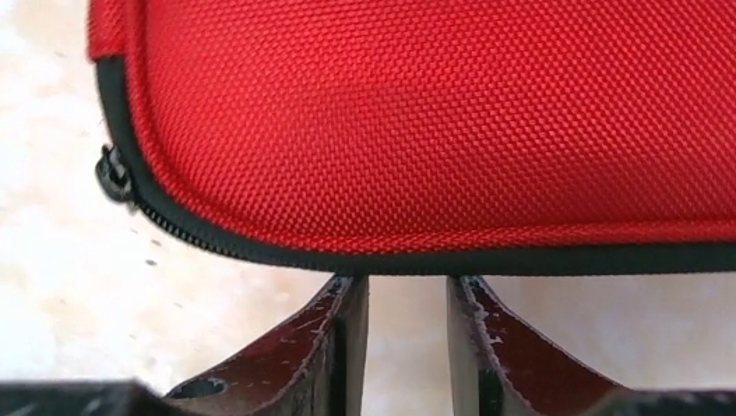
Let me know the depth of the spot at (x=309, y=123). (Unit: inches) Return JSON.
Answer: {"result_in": 5.0}
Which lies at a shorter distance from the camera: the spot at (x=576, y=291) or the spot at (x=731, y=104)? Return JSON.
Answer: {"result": "spot at (x=731, y=104)"}
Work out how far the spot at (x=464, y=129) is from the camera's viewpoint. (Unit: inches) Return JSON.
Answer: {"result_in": 4.9}
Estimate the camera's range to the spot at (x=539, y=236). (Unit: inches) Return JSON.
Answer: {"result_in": 4.8}
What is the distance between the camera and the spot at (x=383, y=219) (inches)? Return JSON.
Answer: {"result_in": 4.9}
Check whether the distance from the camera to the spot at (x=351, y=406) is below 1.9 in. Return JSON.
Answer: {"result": false}
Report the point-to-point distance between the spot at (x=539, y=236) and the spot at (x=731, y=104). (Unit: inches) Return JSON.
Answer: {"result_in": 2.0}
